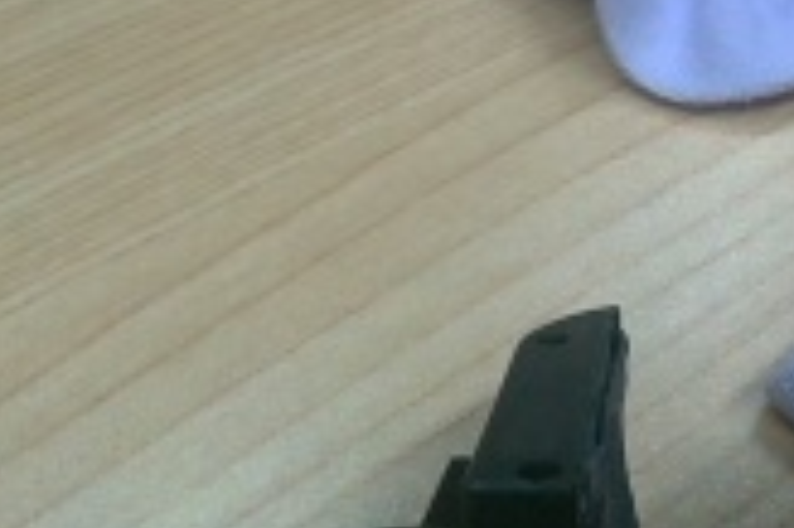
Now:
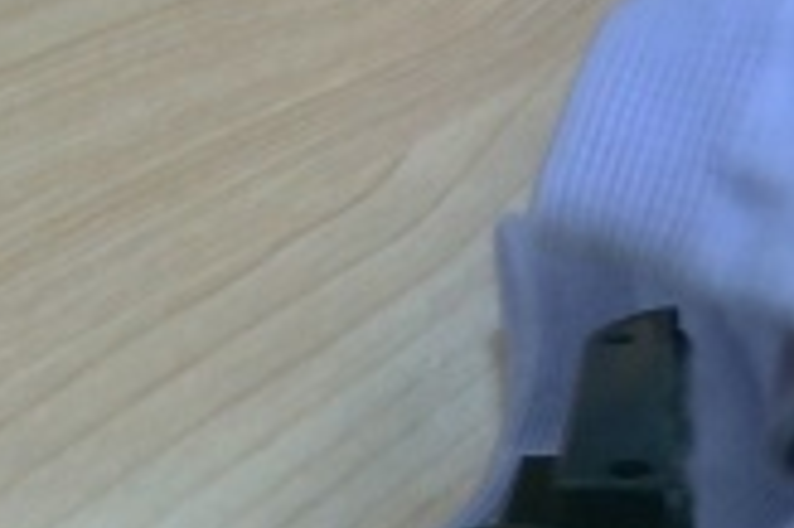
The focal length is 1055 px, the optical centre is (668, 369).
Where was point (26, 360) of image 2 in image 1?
[411, 91]
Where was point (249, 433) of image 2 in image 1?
[639, 184]
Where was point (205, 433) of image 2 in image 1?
[594, 180]
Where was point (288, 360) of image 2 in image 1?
[674, 117]
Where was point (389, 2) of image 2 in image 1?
out of view
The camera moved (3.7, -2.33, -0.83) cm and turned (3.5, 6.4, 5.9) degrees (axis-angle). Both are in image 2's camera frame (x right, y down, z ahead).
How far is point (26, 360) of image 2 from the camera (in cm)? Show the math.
Same point in image 1: (411, 91)
Lens distortion: small
With the camera's turn undone = (411, 91) rotated by (-3.5, -6.4, -5.9) degrees = (262, 185)
Parallax in x = 262 − 26 = 236 px
Pixels from centre = 262 − 668 = -406 px
Depth = (focal length × move right − pixels from centre × move ahead) / parallax = (1055 × 3.7 − (-406) × (-0.83)) / 236 = (3903.5 − 336.98) / 236 = 3566.52 / 236 = 15.1 cm
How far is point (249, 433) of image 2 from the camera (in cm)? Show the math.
Same point in image 1: (639, 184)
Lens distortion: small
With the camera's turn undone = (639, 184) rotated by (-3.5, -6.4, -5.9) degrees = (505, 258)
Parallax in x = 505 − 249 = 256 px
Pixels from centre = 505 − 668 = -163 px
Depth = (focal length × move right − pixels from centre × move ahead) / parallax = (1055 × 3.7 − (-163) × (-0.83)) / 256 = (3903.5 − 135.29) / 256 = 3768.21 / 256 = 14.7 cm
